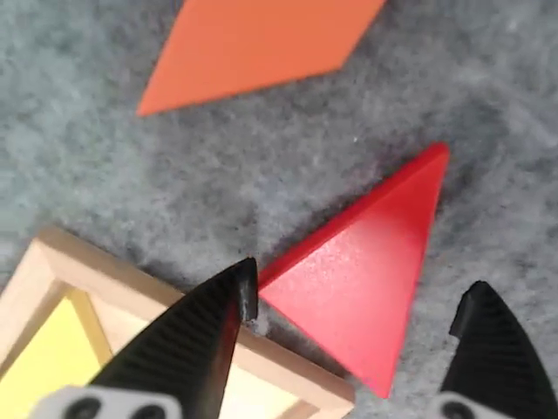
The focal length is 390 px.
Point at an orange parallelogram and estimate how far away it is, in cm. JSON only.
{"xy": [262, 39], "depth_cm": 8.7}
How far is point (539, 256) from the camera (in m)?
0.128
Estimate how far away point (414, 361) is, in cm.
15.5
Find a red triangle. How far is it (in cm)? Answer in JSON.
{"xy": [367, 274], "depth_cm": 12.1}
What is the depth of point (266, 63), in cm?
9.0
